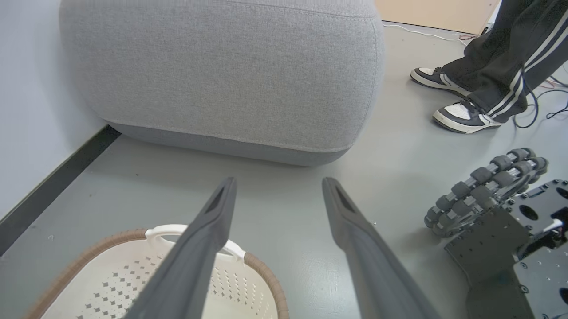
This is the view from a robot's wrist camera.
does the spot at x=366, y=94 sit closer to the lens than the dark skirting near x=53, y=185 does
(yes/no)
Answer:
yes
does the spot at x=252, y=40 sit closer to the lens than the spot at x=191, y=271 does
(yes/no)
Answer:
no
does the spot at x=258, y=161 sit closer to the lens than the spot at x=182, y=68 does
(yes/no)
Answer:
no
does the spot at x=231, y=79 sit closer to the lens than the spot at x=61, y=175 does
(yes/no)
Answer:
yes
